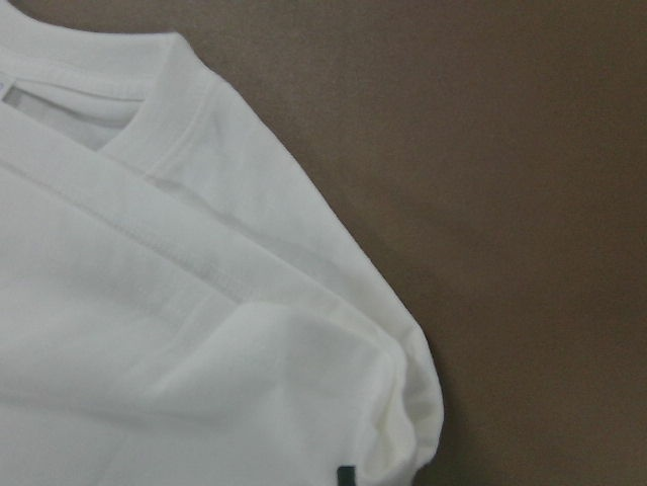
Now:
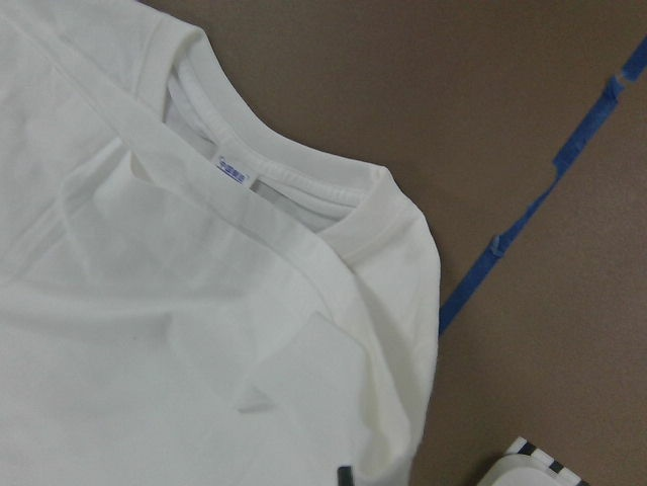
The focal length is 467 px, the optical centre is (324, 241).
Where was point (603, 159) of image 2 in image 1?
out of view
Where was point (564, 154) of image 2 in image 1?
out of view
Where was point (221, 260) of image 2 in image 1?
out of view
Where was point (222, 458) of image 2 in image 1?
out of view
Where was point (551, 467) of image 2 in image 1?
out of view
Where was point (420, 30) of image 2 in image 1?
out of view
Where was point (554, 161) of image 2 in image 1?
out of view
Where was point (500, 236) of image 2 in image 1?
out of view
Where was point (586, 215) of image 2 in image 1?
out of view
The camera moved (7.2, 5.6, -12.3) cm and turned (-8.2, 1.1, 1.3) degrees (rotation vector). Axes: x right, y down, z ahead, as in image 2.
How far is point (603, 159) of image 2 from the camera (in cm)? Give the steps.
In image 1: out of view, so can't triangulate
Depth by eye ≈ 26.8 cm
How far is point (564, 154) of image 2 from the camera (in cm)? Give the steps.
In image 1: out of view, so can't triangulate
Depth by eye ≈ 27.1 cm
